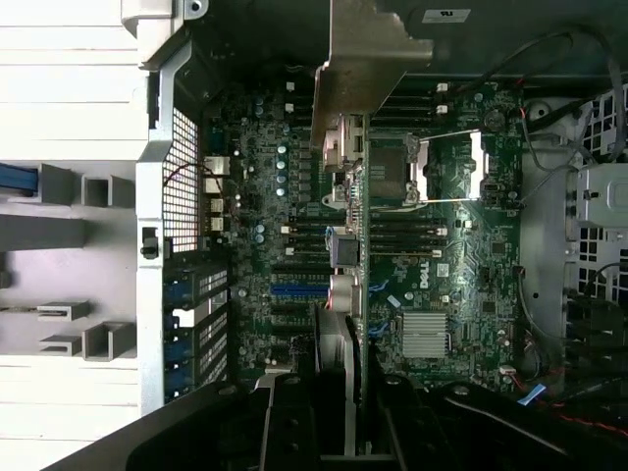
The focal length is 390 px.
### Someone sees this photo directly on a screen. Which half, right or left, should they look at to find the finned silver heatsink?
right

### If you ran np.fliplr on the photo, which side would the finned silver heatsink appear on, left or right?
left

